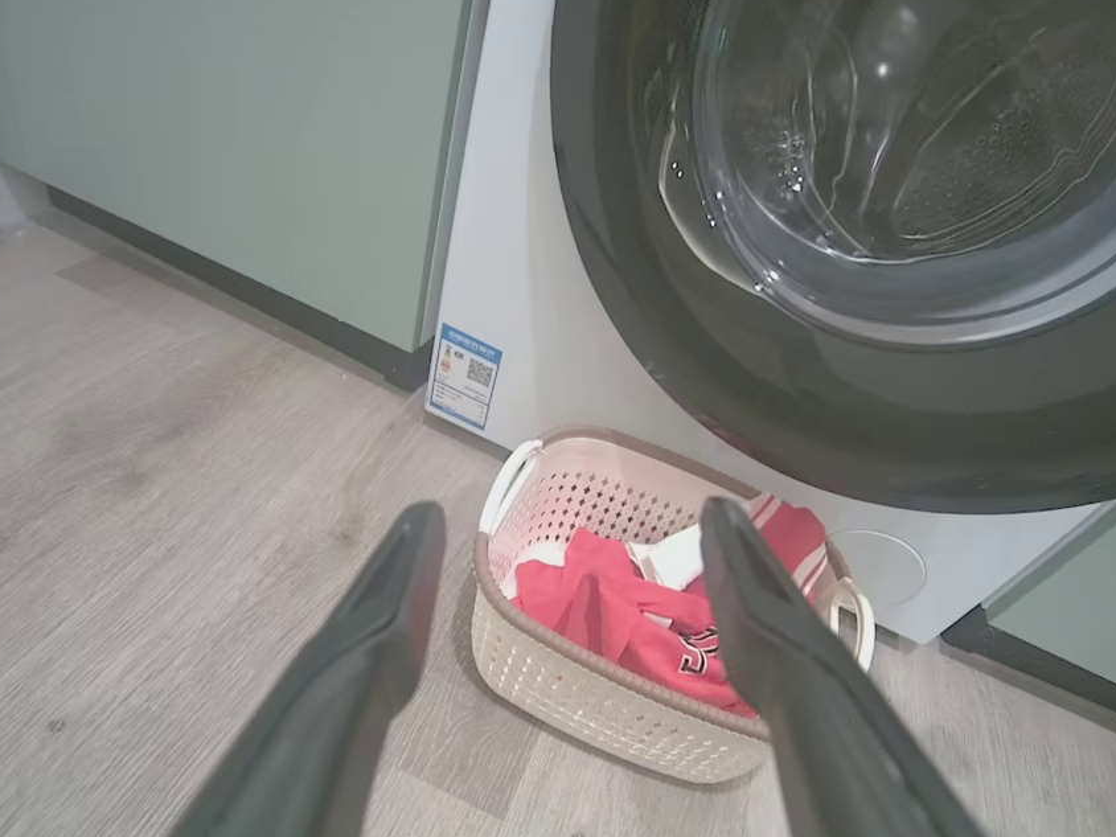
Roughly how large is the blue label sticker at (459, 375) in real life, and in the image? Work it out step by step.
Physical size ≈ 7.2 cm
Endpoints: (433, 369), (495, 384)
Apparent size = √((495 - 433)² + (384 - 369)²) = 64 px
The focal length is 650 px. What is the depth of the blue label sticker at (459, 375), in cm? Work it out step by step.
Distance from the camera = focal length · physical size / apparent size = 650 · 7.2 / 64 = 73.1 cm
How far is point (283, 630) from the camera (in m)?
0.554
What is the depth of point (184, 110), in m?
0.619
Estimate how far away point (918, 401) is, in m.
0.495
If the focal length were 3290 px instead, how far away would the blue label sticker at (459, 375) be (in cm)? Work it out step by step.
Distance from the camera = focal length · physical size / apparent size = 3290 · 7.2 / 64 = 370.1 cm
